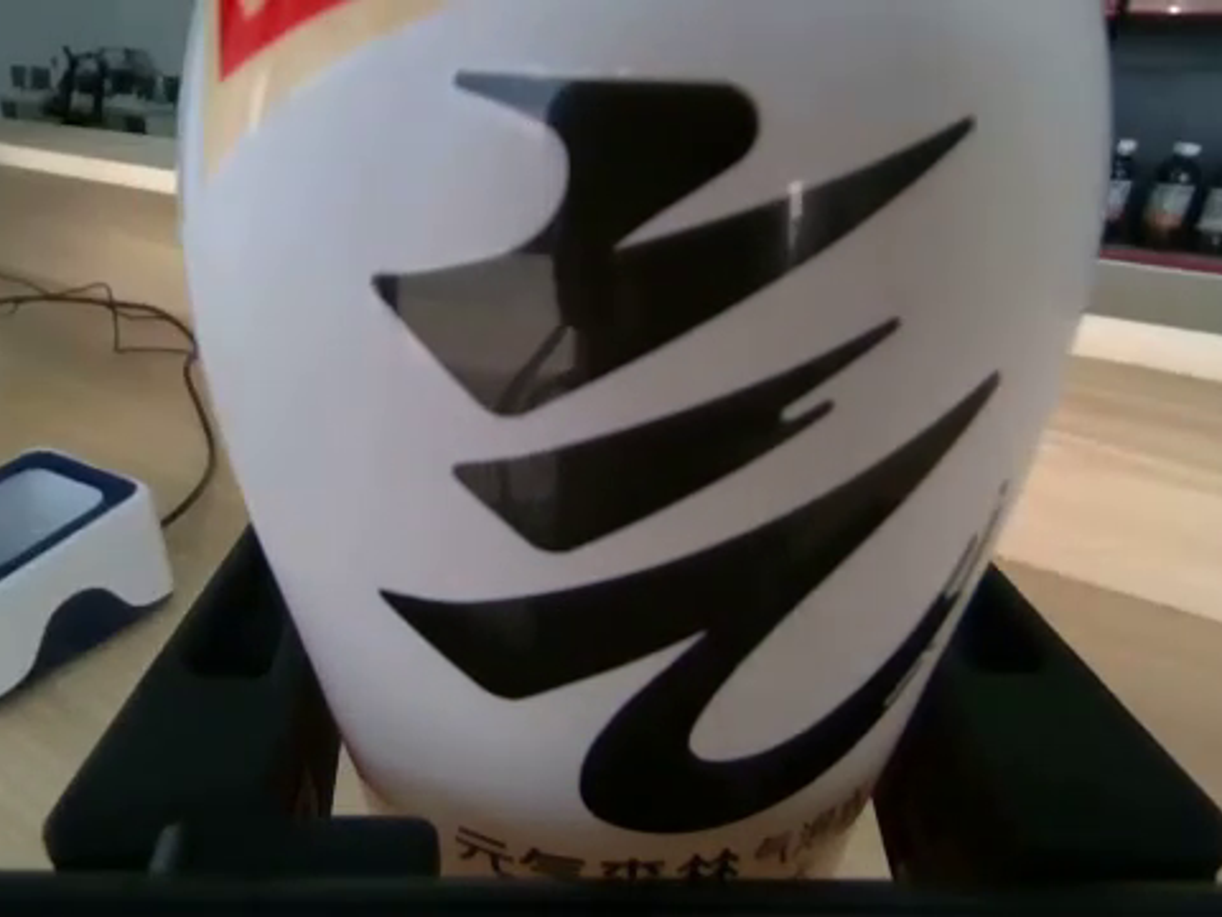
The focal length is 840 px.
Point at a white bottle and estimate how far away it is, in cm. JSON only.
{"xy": [640, 253], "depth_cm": 5.0}
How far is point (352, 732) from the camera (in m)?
0.082
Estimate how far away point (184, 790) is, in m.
0.067
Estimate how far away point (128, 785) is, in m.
0.068
